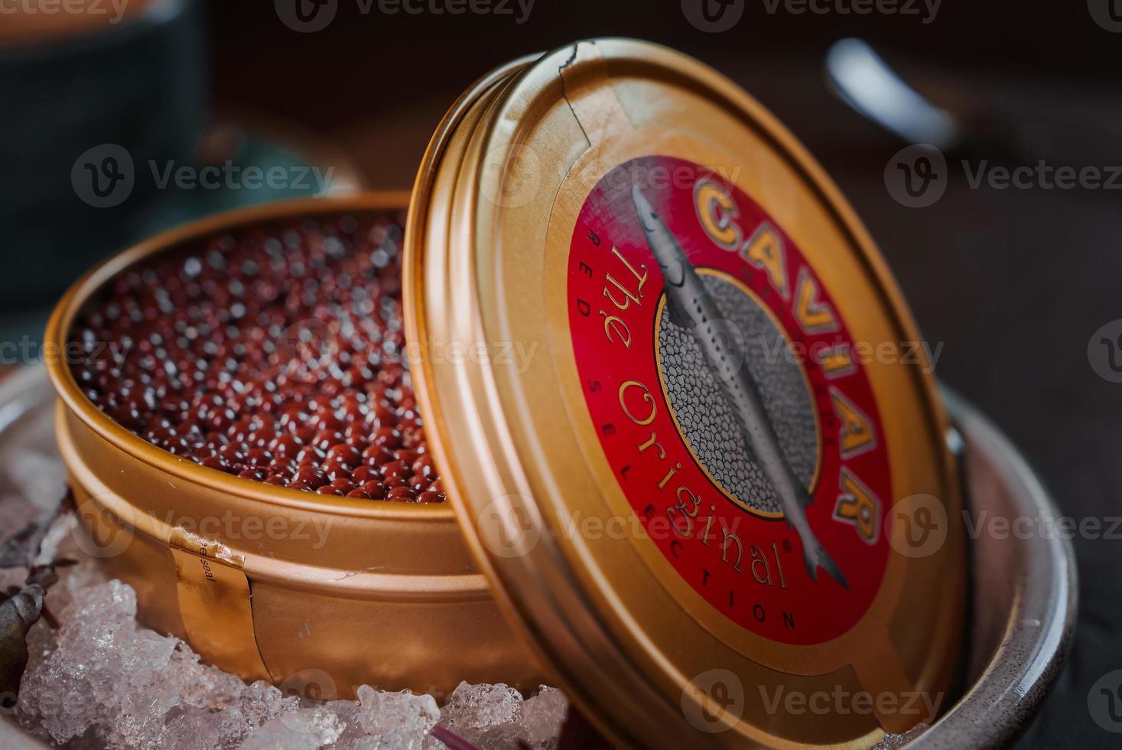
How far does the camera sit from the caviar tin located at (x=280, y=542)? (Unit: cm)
29 centimetres
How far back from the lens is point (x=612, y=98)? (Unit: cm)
33 centimetres
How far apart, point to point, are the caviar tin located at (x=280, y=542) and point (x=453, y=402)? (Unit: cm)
5 centimetres
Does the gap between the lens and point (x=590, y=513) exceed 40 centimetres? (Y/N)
N
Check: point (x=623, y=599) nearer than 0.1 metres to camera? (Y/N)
N
